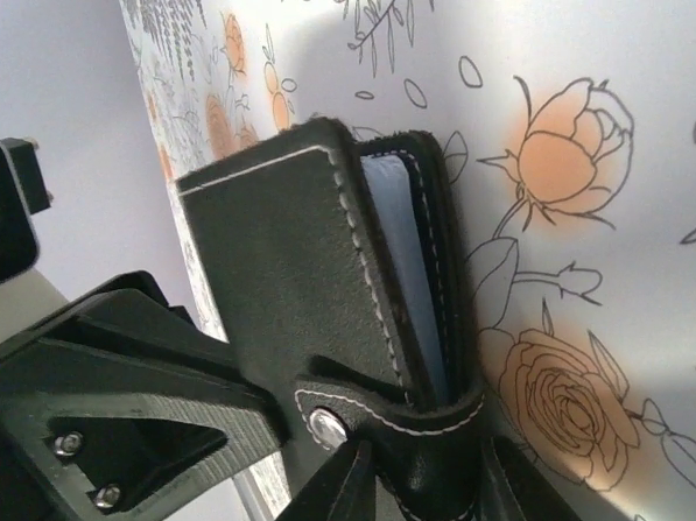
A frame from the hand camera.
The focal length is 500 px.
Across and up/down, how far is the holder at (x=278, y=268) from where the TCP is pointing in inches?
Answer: 1.1 to the left / 1.4 up
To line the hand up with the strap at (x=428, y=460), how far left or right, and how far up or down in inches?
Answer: 0.0 to the left / 0.5 up
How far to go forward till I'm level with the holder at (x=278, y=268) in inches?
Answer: 0.5
